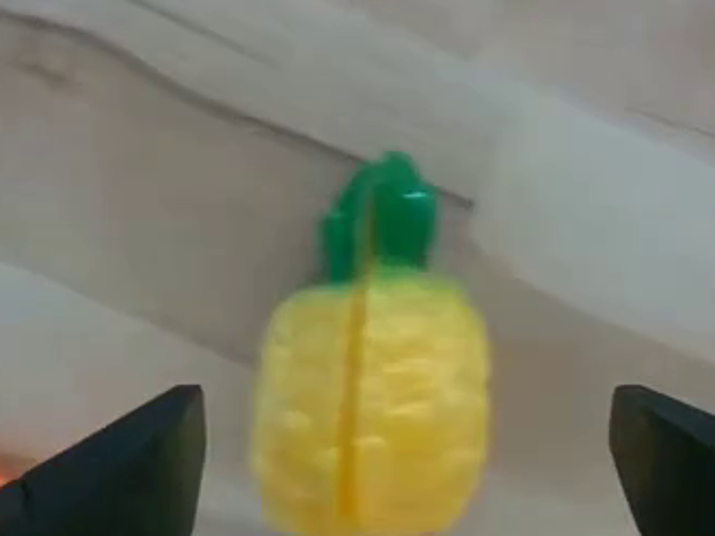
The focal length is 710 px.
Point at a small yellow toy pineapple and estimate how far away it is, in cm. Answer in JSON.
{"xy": [372, 398], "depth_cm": 12.4}
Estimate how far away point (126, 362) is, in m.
0.17
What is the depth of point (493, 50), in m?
0.17
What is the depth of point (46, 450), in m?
0.17
